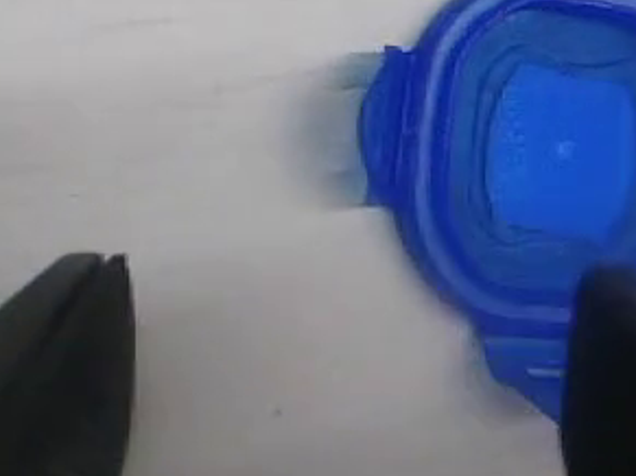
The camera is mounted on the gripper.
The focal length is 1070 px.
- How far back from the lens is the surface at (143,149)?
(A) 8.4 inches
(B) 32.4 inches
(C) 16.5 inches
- A
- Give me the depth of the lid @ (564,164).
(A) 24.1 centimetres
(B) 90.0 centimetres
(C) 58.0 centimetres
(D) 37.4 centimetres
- A
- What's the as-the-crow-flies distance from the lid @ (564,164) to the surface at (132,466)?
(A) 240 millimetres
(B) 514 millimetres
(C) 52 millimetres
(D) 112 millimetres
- D
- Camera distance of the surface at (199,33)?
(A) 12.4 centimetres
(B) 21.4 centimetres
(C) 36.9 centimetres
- B
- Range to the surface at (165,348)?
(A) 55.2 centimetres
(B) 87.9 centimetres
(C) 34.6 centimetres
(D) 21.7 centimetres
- D
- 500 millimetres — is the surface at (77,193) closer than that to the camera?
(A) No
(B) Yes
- B
